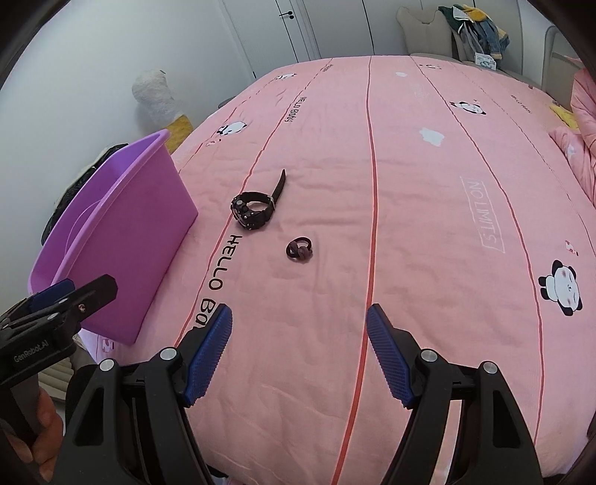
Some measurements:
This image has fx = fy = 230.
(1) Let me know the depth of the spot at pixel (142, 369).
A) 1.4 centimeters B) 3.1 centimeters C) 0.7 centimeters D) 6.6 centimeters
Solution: D
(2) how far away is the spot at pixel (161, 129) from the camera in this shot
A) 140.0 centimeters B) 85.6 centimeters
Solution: A
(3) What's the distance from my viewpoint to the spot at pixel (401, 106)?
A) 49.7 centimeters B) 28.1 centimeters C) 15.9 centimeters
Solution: A
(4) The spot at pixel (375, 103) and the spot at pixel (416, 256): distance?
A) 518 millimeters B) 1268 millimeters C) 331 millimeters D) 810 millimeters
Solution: A
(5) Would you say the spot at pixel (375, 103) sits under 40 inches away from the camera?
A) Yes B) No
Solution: A
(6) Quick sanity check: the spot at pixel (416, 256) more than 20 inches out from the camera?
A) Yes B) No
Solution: B
